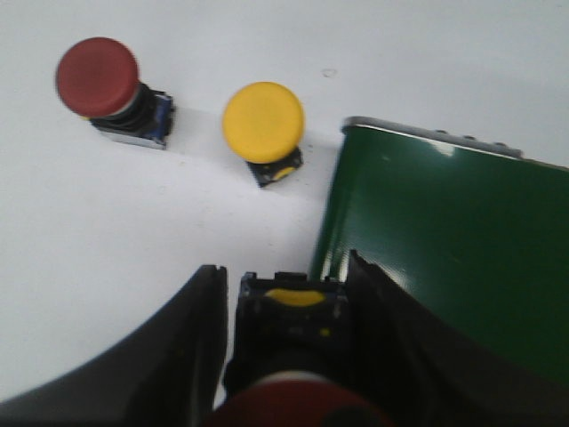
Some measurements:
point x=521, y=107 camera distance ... 0.28 m
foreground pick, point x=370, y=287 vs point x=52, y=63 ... point x=370, y=287
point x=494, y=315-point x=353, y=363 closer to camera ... point x=353, y=363
